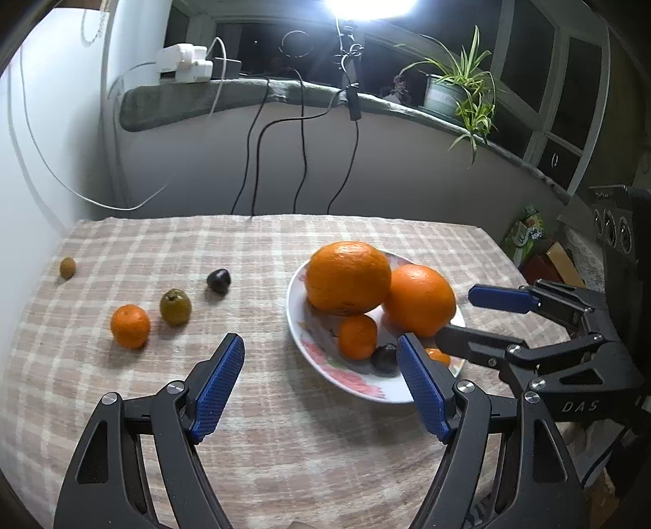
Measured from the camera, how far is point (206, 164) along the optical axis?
1.333 ft

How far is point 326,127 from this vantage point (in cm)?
41.3

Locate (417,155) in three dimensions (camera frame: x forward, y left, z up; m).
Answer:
(0.482, -0.213, 0.253)

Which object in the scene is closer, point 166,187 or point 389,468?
point 389,468

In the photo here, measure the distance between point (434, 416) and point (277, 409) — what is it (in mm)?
135

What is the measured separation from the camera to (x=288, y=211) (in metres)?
0.516

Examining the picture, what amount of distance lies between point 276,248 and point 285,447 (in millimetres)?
227

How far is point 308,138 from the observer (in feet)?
1.386

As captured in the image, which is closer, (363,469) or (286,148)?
(363,469)

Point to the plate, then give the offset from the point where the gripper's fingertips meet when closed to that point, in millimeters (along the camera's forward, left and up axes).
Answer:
[297, 322], offset (67, 19, -6)

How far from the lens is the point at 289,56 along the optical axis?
0.386m

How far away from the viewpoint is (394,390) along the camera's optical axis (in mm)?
168

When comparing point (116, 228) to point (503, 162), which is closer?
point (116, 228)

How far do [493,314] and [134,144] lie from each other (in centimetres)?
67.0

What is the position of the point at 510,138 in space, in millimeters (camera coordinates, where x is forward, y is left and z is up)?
(1217, -1357, 945)

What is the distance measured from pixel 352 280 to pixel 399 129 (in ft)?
1.345

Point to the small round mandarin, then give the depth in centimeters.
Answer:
(130, 326), 16.1 centimeters

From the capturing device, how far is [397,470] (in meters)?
0.139

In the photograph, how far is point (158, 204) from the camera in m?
0.430
